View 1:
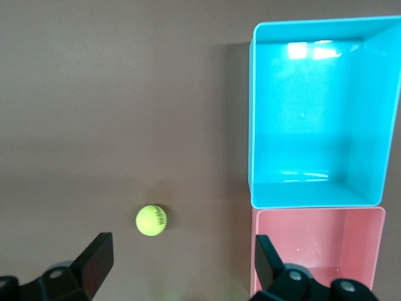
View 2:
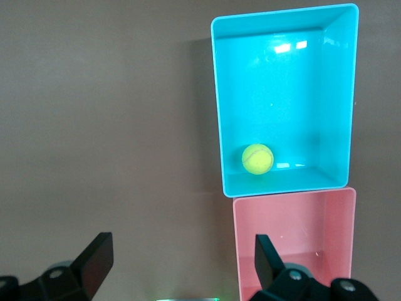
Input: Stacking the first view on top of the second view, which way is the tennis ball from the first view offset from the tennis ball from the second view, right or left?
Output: Left
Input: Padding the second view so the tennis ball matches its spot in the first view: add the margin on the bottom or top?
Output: Top
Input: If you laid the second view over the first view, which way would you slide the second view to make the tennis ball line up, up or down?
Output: Down
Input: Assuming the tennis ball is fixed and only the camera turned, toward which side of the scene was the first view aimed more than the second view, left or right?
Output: Right
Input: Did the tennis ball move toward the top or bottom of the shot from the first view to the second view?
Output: Top
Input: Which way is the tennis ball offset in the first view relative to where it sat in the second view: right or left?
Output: Left
